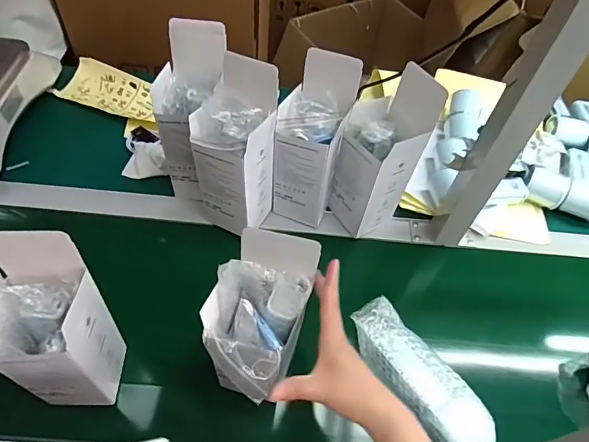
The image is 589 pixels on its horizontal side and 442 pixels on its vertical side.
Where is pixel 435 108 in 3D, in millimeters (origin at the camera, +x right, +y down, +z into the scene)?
(164, -132, 526)

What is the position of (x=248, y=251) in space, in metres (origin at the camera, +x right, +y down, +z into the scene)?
(-0.041, 0.028, 0.405)

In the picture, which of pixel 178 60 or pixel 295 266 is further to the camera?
pixel 178 60

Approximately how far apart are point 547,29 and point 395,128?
20.0 cm

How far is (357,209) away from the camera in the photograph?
632 millimetres

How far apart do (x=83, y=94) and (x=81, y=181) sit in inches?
7.08

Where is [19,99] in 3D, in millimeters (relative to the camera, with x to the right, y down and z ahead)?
(-425, -188, 697)

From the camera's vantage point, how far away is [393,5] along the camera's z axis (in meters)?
1.716

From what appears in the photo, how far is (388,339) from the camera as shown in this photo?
1.692 ft

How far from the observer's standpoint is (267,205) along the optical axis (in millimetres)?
664

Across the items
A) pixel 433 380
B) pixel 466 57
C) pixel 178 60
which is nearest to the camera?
pixel 433 380

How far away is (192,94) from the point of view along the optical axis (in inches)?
23.52

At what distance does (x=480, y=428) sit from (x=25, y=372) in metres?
0.466

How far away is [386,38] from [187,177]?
4.715 feet

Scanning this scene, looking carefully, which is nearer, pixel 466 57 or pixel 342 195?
pixel 342 195

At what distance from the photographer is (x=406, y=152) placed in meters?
0.555

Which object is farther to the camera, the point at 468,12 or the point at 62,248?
the point at 468,12

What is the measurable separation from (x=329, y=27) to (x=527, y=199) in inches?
48.60

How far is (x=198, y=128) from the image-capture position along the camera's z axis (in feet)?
1.768

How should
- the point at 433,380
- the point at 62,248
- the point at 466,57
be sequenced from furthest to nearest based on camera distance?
1. the point at 466,57
2. the point at 433,380
3. the point at 62,248

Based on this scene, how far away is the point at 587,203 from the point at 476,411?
0.408m

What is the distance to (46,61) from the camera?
781 millimetres

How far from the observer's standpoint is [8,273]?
1.292 ft
